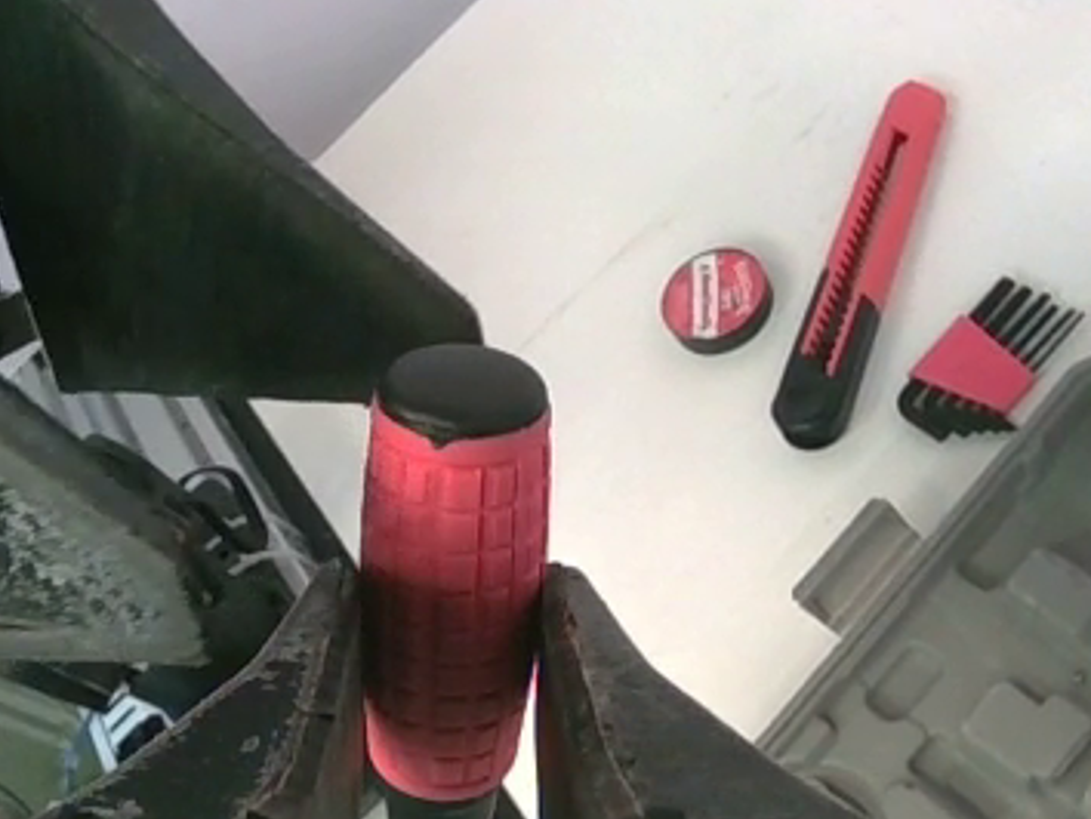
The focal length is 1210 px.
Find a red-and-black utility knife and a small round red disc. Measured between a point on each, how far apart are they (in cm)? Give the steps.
Red-and-black utility knife: pixel (845, 312), depth ≈ 43.2 cm
Small round red disc: pixel (716, 306), depth ≈ 46.7 cm
Difference in the image plane ≈ 4.0 cm
Depth difference = 46.7 - 43.2 = 3.5 cm
Straight-line distance = √(difference in the image plane² + depth difference²) = √(4.0² + 3.5²) = 5.3 cm
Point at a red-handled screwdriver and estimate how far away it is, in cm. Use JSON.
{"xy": [454, 481], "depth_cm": 12.5}
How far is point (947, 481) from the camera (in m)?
0.40
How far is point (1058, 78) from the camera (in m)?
0.45
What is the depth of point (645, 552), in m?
0.45
